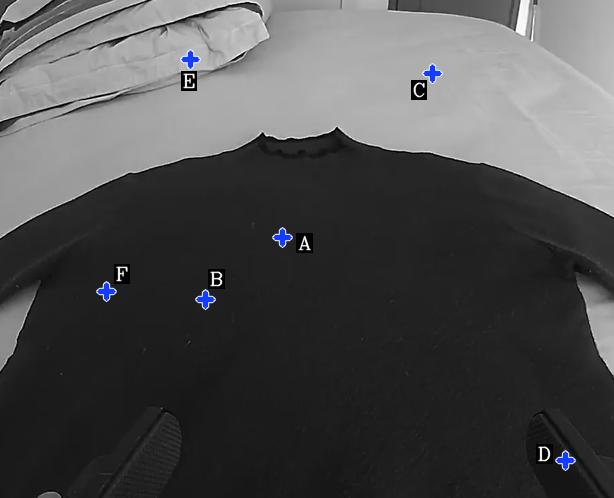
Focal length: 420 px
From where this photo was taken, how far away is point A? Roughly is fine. 36 centimetres.
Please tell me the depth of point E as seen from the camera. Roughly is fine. 68 centimetres.
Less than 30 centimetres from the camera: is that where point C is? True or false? False.
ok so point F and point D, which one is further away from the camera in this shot Point F.
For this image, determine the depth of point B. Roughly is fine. 31 centimetres.
